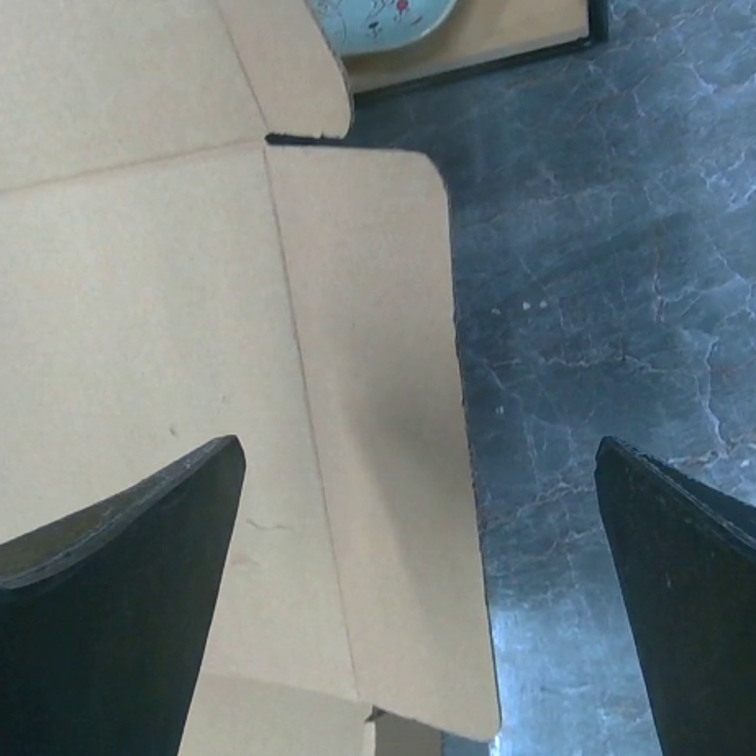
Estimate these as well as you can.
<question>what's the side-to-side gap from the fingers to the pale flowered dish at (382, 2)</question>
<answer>16 millimetres to the left to line up with the pale flowered dish at (382, 2).</answer>
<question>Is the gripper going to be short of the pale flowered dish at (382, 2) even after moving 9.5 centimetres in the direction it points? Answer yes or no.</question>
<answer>Yes.</answer>
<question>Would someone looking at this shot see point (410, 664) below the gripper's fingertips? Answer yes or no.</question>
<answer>Yes.</answer>
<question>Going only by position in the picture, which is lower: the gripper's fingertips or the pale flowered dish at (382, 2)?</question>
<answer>In the picture, the gripper's fingertips appear lower than the pale flowered dish at (382, 2).</answer>
